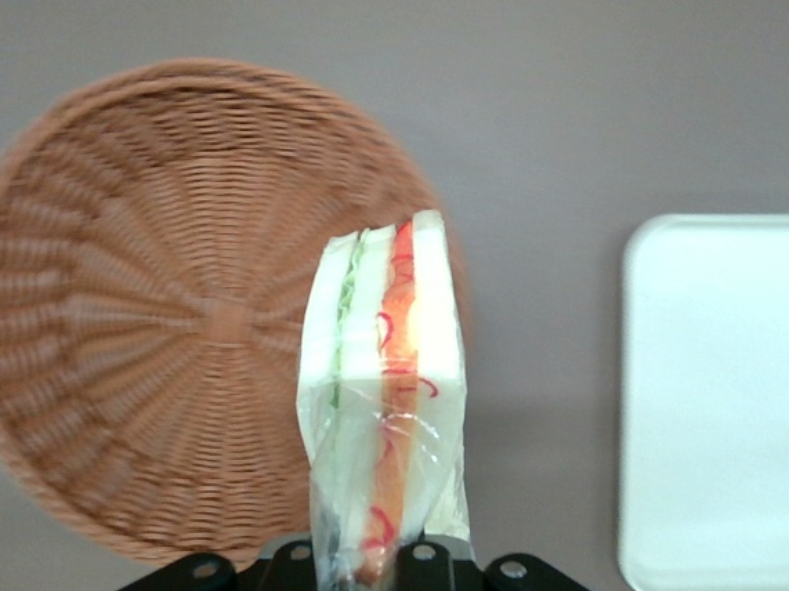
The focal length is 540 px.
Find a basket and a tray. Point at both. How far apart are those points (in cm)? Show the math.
Basket: at (151, 303), depth ≈ 34.4 cm
Tray: at (745, 401), depth ≈ 37.0 cm
Gap in the image plane ≈ 40.5 cm
Depth gap = 37.0 − 34.4 = 2.6 cm
Total distance = √(gap in the image plane² + depth gap²) = √(40.5² + 2.6²) = 40.6 cm
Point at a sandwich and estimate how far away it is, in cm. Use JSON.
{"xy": [384, 416], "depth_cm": 14.5}
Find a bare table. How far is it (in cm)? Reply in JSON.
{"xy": [553, 126], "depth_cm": 35.6}
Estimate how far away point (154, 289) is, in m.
0.343
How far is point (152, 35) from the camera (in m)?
0.345
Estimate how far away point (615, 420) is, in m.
0.370
